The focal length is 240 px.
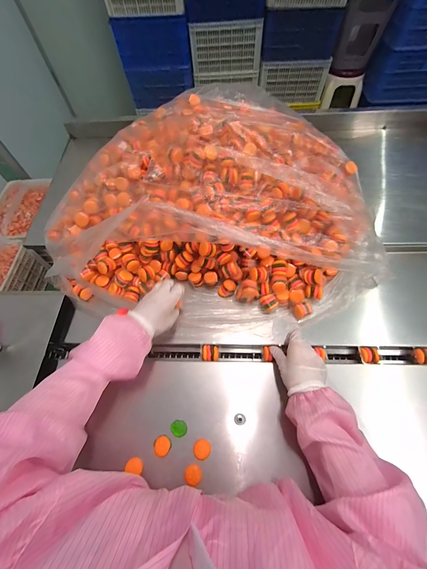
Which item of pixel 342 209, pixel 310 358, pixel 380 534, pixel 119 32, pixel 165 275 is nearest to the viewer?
pixel 380 534

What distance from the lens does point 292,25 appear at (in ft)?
4.894

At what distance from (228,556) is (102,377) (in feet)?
0.840

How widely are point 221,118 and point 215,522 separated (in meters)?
0.633

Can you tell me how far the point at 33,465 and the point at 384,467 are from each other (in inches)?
17.87

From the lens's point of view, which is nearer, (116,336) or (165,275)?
(116,336)

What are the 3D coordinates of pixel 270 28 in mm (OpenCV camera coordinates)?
(353, -1577, 1505)

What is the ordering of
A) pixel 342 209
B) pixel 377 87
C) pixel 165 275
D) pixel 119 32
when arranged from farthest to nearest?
1. pixel 377 87
2. pixel 119 32
3. pixel 165 275
4. pixel 342 209

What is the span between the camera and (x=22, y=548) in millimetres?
210

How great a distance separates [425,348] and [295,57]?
6.579 ft

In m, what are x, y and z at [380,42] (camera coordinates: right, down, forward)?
(1.075, -1.558, 1.571)

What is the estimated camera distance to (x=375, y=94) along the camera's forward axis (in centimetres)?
175.9

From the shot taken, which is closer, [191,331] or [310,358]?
[310,358]

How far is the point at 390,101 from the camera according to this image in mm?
1763

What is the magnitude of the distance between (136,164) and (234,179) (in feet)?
0.687

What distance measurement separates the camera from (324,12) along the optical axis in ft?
4.720

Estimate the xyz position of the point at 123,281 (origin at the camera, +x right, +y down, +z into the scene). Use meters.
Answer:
(-0.193, -0.006, 0.527)

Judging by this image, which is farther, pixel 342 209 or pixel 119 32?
pixel 119 32

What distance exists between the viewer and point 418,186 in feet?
7.092

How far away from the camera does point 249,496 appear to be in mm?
311

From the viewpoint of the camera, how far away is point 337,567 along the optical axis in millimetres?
220

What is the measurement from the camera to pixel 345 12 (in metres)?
1.423

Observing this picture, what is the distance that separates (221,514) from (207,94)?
79.2 centimetres
